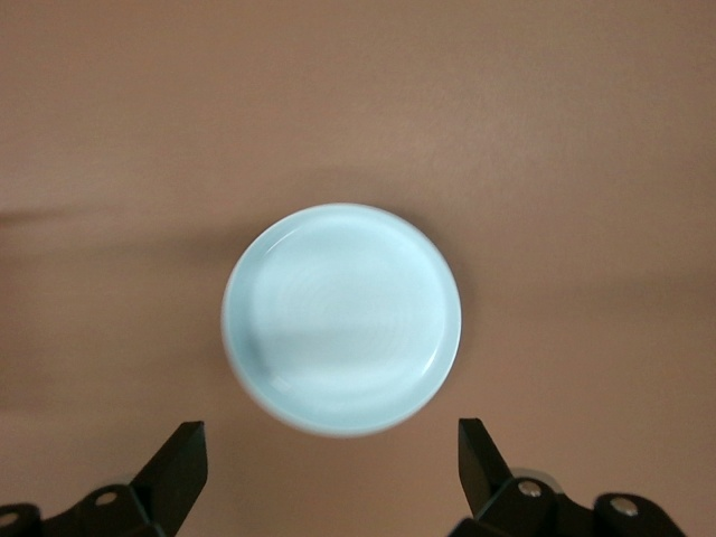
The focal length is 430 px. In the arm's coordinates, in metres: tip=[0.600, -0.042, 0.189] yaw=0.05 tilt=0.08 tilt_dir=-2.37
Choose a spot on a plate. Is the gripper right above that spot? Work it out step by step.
Plate: at (341, 304)
Where the gripper would land: (358, 305)
Offset right in the picture ≈ -0.013 m
Offset up in the picture ≈ 0.001 m
Picture right, in the arm's axes = (cos(yaw), sin(yaw)) = (cos(0.05), sin(0.05)) = (0.999, 0.050)
Picture up, in the arm's axes = (-sin(yaw), cos(yaw)) = (-0.050, 0.999)
Move = offset right · picture right + offset up · picture up = -0.013 · (0.999, 0.050) + 0.001 · (-0.050, 0.999) = (-0.013, 0.000) m
New position = tip + move = (0.600, -0.042) + (-0.013, 0.000) = (0.587, -0.042) m
Distance to move = √((-0.013)² + 0.000²) = 0.013 m
Lined up (within 0.02 m)? 0.013 < 0.02, so yes
